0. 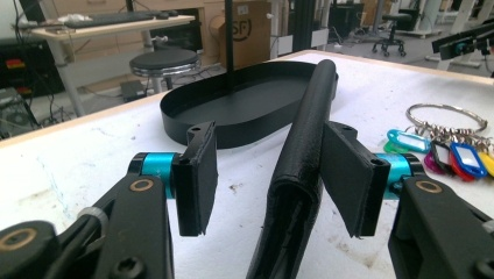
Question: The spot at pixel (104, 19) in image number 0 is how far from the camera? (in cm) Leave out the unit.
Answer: 134.0

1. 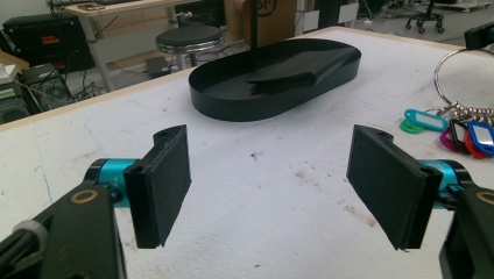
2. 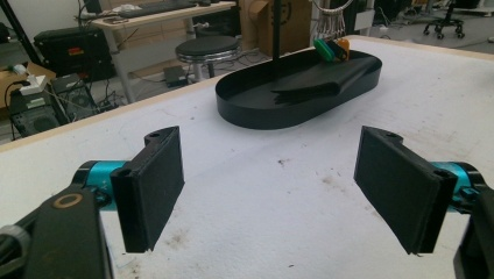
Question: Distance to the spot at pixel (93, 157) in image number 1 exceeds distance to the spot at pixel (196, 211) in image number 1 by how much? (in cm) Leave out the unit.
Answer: 6.2

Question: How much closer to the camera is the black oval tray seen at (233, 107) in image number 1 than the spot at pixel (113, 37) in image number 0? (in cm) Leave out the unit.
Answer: 144.9

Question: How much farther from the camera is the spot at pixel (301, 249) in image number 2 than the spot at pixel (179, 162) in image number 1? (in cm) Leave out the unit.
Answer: 9.0

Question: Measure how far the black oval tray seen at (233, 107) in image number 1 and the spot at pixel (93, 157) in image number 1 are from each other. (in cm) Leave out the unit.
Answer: 16.0

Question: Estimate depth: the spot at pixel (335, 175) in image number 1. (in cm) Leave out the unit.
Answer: 22.8

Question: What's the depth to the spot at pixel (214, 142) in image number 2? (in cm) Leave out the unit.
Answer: 30.8

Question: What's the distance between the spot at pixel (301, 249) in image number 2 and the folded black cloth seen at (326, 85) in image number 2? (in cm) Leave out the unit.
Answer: 19.0

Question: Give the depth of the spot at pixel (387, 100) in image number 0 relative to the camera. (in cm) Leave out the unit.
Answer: 38.8

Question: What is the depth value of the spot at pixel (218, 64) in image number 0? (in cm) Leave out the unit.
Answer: 290.6

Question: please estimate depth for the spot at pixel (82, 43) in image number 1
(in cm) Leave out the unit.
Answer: 216.1

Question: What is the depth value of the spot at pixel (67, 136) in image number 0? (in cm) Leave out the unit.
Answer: 32.2

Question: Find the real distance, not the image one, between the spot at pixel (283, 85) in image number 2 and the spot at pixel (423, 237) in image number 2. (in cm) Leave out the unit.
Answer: 38.1

